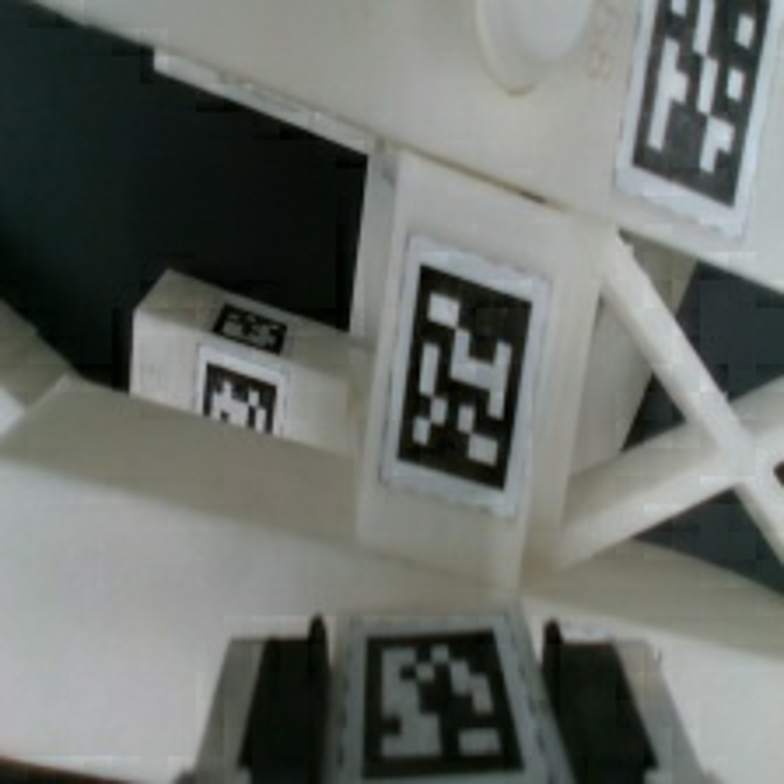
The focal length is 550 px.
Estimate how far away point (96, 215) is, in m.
0.180
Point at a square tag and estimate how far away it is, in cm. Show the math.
Position in the image: (470, 327)
Edge pixels: (392, 368), (531, 384)
Span in pixels = sqrt((531 - 392)^2 + (384 - 368)^2) = 140 px
Real span ≈ 2.5 cm
Depth = focal length * real span / span in pixels = 550 * 2.5 / 140 = 9.8 cm
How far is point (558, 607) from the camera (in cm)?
10.4
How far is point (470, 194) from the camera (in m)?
0.091
